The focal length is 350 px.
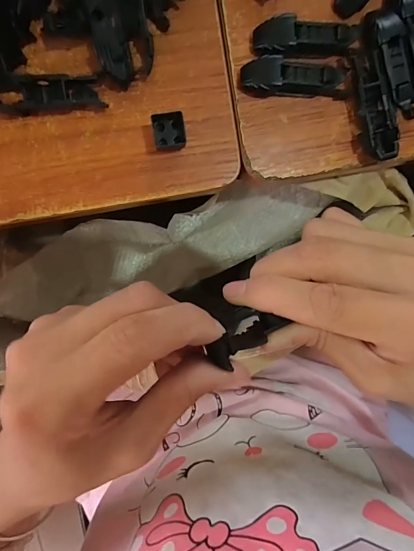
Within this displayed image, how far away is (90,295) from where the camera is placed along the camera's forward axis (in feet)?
1.14

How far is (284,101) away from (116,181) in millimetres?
126

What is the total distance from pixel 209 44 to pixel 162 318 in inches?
7.78

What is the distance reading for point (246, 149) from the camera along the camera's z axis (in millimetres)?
236

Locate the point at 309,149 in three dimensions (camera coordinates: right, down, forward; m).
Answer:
(0.072, -0.088, 0.243)

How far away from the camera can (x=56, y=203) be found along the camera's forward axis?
229mm

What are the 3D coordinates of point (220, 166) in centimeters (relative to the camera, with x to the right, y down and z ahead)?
(0.9, -7.5, 23.7)

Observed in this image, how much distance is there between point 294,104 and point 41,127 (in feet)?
0.55

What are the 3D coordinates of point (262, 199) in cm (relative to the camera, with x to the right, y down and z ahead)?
(5.3, -7.3, 33.2)

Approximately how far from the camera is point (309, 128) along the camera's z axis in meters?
0.24

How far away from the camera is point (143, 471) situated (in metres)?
0.27

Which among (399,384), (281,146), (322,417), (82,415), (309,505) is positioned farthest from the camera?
(322,417)

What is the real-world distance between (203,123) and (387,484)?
0.26 meters

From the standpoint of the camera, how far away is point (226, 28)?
0.737 feet

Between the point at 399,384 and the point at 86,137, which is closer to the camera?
the point at 399,384

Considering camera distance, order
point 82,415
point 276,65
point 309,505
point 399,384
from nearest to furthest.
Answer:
1. point 82,415
2. point 399,384
3. point 309,505
4. point 276,65

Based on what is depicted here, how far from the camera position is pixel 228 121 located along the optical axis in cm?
23.3

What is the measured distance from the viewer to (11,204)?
0.23 meters

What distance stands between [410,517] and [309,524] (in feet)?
0.18

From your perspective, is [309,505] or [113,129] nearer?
[309,505]

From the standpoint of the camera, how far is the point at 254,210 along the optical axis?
338mm

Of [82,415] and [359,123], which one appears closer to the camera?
[82,415]

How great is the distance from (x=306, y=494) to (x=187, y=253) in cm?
23.2
